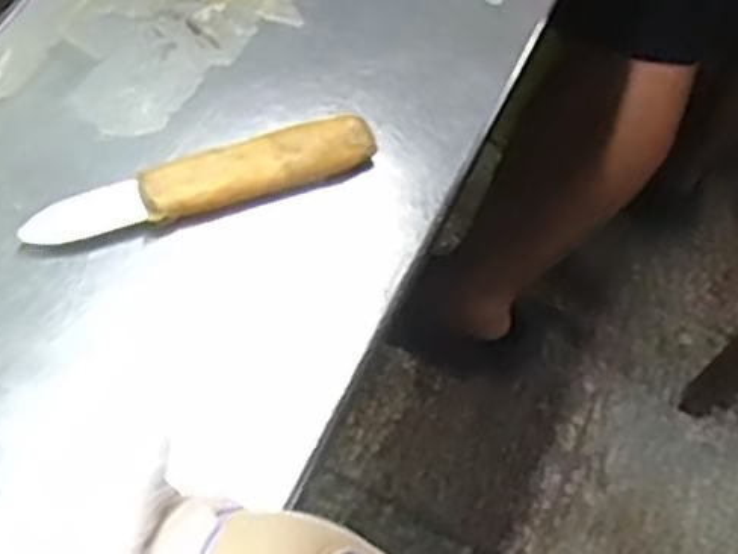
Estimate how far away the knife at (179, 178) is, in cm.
46.8
